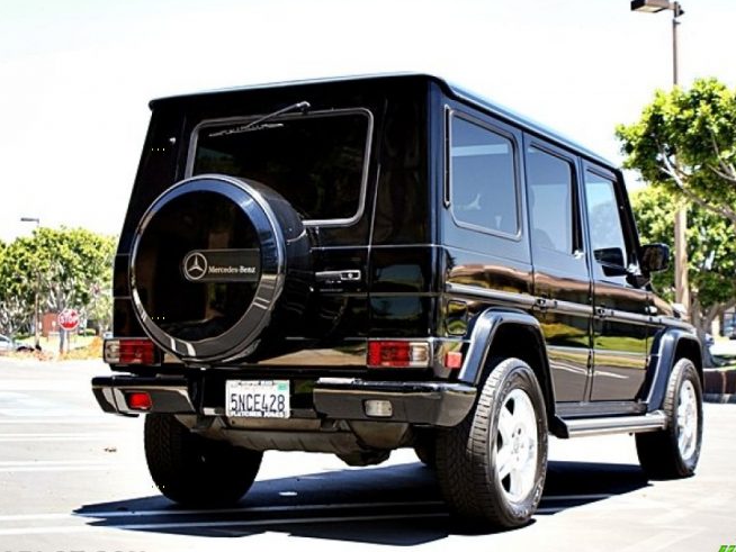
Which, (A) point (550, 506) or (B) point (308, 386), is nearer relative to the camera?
(B) point (308, 386)

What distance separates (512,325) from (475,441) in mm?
833

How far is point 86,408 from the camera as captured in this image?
1906cm

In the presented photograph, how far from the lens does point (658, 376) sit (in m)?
9.55

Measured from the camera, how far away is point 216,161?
7.39 m

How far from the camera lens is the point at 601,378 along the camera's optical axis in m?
8.64

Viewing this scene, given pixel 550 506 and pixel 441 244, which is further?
pixel 550 506

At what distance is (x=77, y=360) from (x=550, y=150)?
51029 mm

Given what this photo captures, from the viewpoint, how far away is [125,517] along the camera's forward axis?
7352mm

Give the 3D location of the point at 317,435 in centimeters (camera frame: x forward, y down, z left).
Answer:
(674, 86, 27)

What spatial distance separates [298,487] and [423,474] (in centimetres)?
144

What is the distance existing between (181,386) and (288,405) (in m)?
0.65

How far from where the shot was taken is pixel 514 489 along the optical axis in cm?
702

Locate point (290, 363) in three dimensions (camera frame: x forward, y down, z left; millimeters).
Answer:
(6716, 470, 413)

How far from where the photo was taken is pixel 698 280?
4729 cm

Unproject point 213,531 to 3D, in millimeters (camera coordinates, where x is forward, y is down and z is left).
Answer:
(6801, 1384, 838)

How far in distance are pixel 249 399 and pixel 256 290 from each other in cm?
63

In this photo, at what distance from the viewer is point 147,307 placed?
267 inches

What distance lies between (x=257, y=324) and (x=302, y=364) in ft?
1.23

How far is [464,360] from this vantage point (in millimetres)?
6557

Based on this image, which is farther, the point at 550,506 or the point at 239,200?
the point at 550,506
